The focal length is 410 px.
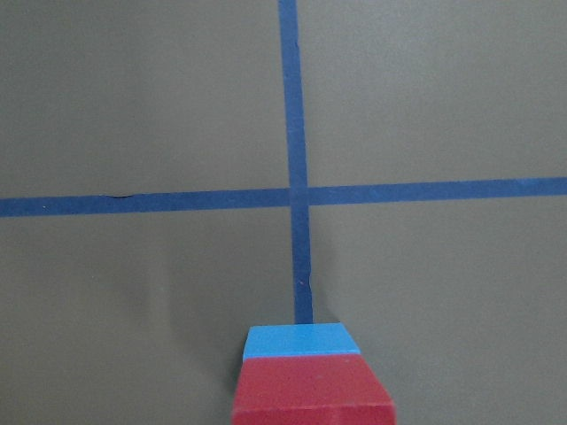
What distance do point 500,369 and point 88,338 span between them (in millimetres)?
224

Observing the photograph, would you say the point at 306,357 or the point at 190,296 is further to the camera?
the point at 190,296

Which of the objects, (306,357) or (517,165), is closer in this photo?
(306,357)

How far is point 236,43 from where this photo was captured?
0.224 meters

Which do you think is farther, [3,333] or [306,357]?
[3,333]

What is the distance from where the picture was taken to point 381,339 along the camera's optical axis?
0.733 feet

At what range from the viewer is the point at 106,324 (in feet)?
0.722

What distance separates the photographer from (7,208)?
8.66 inches

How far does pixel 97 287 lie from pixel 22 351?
0.172 ft

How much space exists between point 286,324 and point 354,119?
118mm

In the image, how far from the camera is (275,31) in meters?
0.225

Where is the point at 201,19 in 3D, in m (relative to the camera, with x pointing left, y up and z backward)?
(0.045, 0.107, -0.224)

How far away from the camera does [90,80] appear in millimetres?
222

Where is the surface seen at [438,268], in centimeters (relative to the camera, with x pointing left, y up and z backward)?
(-8.5, -3.0, -22.5)

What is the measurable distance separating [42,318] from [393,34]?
245 millimetres

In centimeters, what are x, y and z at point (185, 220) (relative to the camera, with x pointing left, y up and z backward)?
(5.3, -0.3, -22.2)

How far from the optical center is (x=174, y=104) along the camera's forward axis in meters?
0.223

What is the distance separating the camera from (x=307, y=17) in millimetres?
225

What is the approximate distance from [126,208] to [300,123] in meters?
0.105

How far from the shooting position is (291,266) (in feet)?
0.731

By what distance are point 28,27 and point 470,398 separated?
1.031ft
